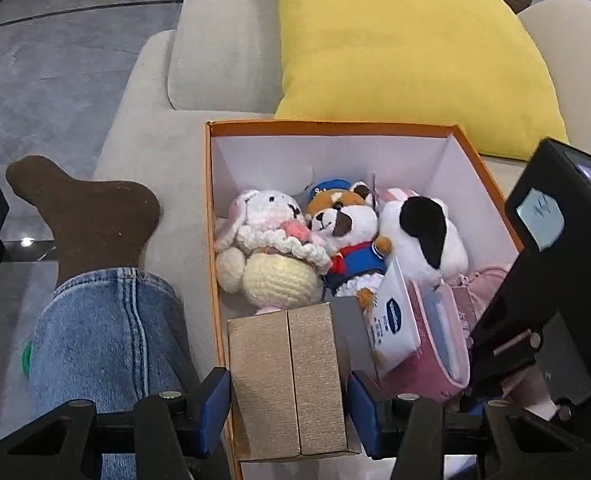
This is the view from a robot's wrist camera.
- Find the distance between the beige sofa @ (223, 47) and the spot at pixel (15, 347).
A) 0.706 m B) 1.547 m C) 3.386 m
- A
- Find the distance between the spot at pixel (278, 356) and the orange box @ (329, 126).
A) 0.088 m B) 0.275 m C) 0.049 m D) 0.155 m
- B
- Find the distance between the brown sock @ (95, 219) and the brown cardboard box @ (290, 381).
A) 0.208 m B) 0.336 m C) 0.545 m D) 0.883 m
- B
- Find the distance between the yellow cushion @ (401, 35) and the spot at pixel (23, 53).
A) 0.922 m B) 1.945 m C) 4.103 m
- B
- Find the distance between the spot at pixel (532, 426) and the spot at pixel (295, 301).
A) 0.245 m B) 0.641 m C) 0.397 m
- A
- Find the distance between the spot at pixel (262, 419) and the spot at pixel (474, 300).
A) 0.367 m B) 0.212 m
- B
